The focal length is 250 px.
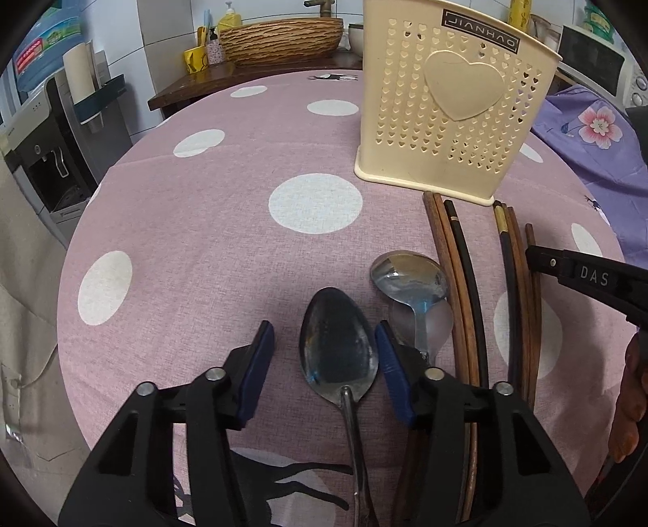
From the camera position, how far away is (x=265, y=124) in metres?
0.27

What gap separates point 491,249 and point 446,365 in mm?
100

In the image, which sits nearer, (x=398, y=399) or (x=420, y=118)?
(x=398, y=399)

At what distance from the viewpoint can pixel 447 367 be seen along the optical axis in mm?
113

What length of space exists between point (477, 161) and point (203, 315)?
22.2 centimetres

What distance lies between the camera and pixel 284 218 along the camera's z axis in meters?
0.17

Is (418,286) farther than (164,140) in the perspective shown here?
No

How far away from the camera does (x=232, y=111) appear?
30.6cm

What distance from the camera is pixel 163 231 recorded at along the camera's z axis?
170 millimetres

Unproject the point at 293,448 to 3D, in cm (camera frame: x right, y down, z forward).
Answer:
(-1.4, 8.7, 9.2)

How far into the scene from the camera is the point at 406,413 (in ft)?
0.21

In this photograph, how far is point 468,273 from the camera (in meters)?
0.14

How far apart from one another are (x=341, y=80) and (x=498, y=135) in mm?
380

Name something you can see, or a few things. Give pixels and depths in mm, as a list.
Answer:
- counter (170, 227): 172 mm
- large spoon (338, 353): 108 mm
- smaller spoon (411, 278): 137 mm
- cream holder (454, 114): 131 mm

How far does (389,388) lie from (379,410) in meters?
0.03

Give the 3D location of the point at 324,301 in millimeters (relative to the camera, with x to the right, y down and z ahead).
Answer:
(0, 19, 118)

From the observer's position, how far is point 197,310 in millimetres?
133

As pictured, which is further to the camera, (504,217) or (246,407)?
(504,217)
